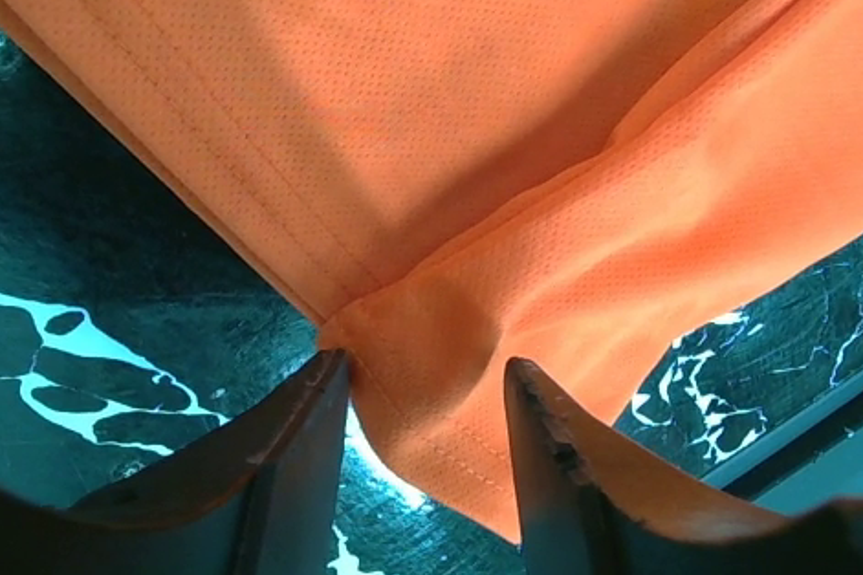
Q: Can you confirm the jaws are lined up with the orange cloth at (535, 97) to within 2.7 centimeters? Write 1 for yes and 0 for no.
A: 0
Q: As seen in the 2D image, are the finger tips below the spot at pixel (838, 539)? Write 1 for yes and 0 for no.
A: 0
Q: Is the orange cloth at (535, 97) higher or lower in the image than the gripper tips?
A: higher
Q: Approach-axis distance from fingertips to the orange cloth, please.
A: 3.9 centimeters
